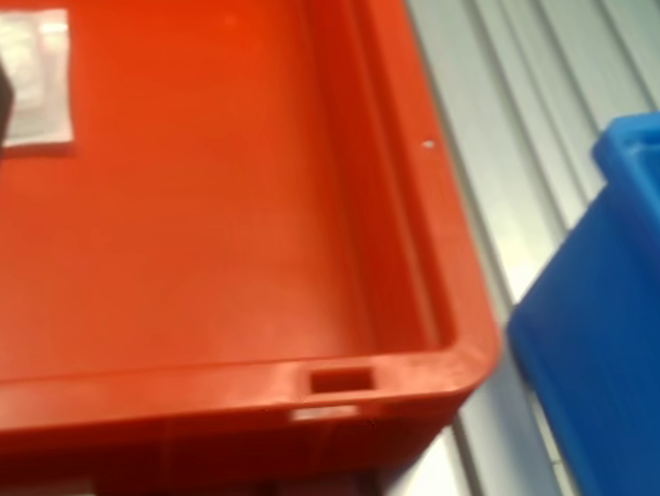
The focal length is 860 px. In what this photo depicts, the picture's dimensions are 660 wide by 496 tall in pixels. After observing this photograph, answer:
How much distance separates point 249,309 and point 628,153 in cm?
16.3

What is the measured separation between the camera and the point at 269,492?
0.326 m

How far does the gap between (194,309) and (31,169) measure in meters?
0.098

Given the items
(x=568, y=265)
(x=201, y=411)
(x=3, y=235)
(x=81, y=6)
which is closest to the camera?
(x=201, y=411)

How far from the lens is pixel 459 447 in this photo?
1.144 feet

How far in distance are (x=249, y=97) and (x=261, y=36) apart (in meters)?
0.042

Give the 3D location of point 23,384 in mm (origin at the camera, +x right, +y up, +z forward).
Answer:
(-89, -40, 252)

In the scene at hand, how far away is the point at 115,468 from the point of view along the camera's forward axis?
282mm

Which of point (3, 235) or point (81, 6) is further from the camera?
point (81, 6)

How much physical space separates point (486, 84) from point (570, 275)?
6.25 inches

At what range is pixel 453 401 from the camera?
279 millimetres

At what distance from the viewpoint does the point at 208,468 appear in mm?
300

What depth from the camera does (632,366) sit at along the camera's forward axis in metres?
0.304

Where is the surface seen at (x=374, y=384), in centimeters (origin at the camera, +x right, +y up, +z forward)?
(1.4, -4.2, 26.9)

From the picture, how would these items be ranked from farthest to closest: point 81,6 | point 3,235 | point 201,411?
point 81,6 → point 3,235 → point 201,411

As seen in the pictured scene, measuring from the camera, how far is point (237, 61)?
0.432 m

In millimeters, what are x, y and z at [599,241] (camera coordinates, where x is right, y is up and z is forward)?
(95, 2, 308)

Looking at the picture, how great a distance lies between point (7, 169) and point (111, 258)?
2.50 inches

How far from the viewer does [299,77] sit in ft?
1.424

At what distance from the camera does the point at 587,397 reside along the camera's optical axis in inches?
13.21

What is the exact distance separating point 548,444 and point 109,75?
26.0 cm

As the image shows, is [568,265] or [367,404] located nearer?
[367,404]

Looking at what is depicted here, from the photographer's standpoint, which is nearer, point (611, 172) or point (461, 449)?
point (611, 172)
